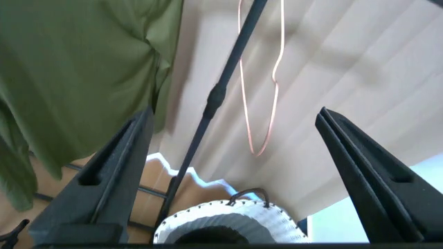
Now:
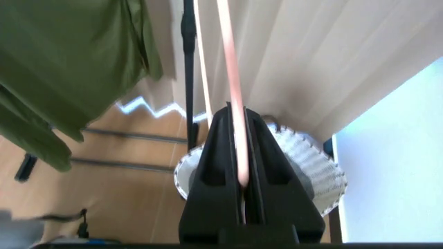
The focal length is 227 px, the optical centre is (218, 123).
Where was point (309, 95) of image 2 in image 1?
[290, 175]
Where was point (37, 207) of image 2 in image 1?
out of view
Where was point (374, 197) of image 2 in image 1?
out of view
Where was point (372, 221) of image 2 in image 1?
out of view
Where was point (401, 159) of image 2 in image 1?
out of view
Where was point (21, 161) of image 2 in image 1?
out of view
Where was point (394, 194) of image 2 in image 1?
out of view
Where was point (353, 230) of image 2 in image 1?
out of view
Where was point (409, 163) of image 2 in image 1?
out of view
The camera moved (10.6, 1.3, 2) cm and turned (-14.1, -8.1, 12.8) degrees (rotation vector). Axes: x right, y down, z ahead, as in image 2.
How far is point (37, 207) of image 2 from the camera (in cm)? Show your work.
Match in image 1: out of view, so can't triangulate
Depth by eye ~ 94.0 cm
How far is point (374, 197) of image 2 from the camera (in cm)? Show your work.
Match in image 1: out of view, so can't triangulate
Depth by eye ~ 88.0 cm
